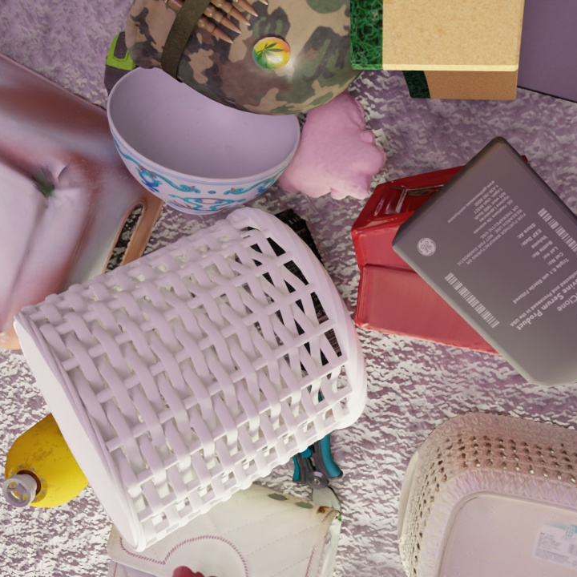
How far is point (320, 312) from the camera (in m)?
0.593
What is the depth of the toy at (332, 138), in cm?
57.7
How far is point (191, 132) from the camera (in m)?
0.540
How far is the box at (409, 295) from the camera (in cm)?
53.3
